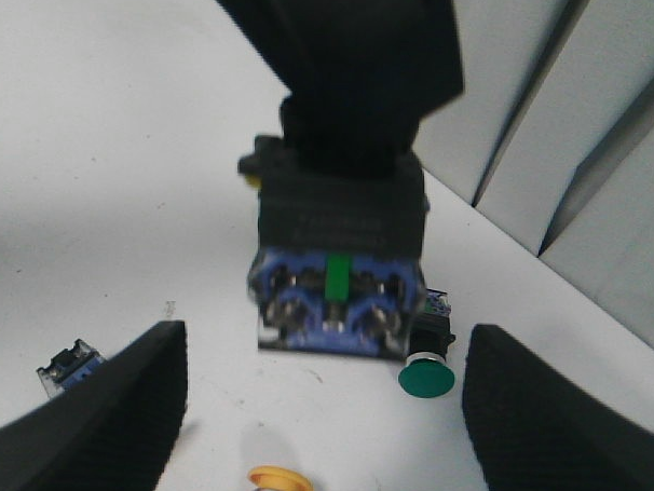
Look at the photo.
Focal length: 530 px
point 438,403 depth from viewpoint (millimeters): 391
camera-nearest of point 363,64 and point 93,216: point 363,64
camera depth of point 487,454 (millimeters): 105
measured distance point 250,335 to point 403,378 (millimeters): 115
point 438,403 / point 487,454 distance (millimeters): 300
